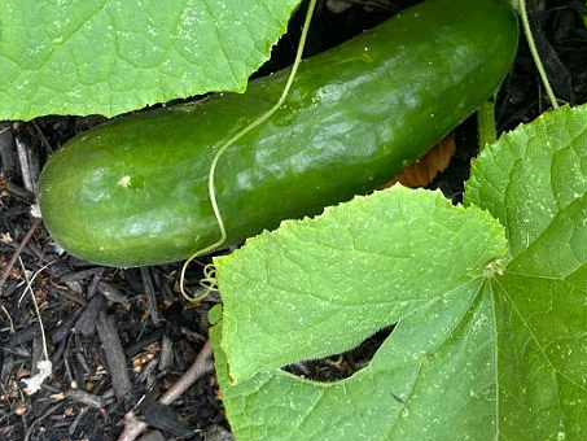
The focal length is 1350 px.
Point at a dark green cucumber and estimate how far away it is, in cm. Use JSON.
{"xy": [289, 149], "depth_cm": 55.7}
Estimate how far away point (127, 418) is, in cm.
63.0
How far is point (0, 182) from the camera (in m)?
0.633
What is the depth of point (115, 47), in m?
0.472
